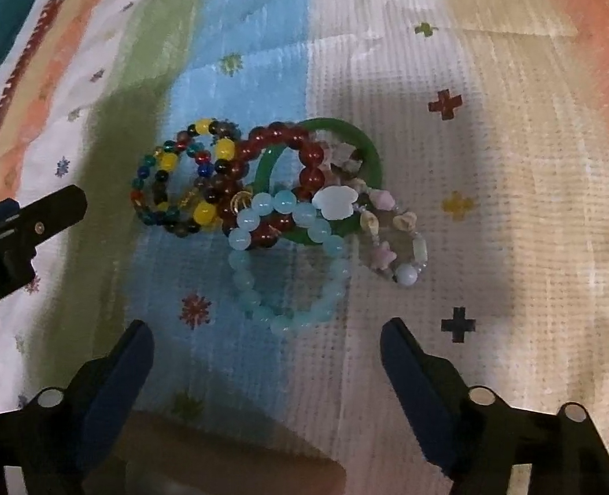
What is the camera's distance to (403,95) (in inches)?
7.33

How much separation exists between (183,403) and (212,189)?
5.17 inches

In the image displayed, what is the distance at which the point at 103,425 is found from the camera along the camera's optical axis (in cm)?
6.8

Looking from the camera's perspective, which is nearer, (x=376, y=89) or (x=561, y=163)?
(x=561, y=163)

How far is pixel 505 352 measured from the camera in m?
0.141

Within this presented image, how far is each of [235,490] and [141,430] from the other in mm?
82

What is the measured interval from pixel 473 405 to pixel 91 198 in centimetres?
29.2

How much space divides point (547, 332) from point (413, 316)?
6.9 cm

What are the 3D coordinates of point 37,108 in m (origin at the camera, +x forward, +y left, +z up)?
(0.344, 0.347, 0.183)

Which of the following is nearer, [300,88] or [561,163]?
[561,163]

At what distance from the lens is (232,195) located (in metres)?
0.208

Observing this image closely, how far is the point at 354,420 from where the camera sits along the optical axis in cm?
15.7

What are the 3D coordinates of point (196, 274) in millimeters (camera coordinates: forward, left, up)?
(205, 64, -16)

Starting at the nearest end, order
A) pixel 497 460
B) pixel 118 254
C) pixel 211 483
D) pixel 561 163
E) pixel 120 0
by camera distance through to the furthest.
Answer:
pixel 497 460 → pixel 211 483 → pixel 561 163 → pixel 118 254 → pixel 120 0

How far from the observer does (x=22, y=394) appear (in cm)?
22.5

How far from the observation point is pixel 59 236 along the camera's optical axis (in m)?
0.256

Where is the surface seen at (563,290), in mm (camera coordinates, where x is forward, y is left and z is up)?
(138, -126, -21)

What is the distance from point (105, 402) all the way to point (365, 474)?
130 millimetres

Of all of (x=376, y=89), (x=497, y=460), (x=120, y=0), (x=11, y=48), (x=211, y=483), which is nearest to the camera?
(x=497, y=460)

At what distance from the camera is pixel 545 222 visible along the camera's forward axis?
14.7 centimetres

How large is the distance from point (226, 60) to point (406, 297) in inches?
8.34

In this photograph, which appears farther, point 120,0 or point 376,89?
point 120,0

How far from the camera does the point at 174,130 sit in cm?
24.2
